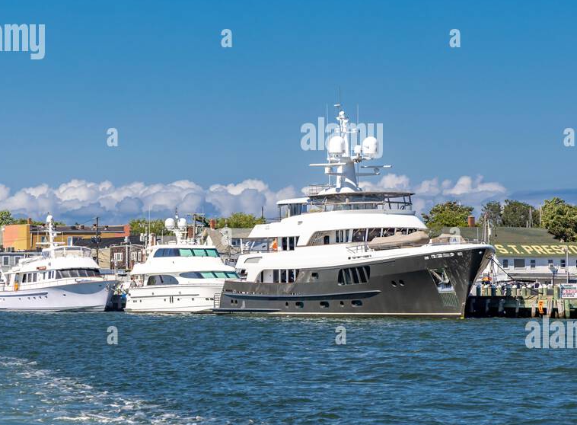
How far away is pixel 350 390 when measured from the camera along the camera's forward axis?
29.8 m

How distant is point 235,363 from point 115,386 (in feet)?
22.7

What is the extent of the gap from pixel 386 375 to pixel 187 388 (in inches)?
252

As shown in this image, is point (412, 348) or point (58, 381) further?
point (412, 348)

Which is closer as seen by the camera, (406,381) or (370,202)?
(406,381)

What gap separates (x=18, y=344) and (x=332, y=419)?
30046mm

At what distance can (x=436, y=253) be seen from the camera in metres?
56.9

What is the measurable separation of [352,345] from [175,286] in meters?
37.7

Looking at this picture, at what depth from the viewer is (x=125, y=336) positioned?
56925 millimetres

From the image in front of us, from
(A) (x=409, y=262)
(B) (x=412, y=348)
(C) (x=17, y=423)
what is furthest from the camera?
(A) (x=409, y=262)

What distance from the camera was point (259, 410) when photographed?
85.6ft

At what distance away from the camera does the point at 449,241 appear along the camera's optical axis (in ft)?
200

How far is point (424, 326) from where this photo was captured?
54120mm

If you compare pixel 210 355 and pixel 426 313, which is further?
pixel 426 313

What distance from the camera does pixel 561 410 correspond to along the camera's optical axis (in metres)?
25.1

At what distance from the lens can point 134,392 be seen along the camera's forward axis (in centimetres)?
3047

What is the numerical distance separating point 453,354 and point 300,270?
24.5m

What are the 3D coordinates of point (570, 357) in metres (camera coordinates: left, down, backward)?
(-10.76, 5.54, -39.61)

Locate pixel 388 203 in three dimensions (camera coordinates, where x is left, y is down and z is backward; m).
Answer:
(-6.11, -0.53, -63.61)

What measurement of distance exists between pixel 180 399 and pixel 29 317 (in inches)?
2147

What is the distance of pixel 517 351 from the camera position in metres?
41.9

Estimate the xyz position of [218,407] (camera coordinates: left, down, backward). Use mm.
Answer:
(1786, 4959, -26998)

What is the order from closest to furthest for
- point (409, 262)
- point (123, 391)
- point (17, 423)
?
point (17, 423), point (123, 391), point (409, 262)
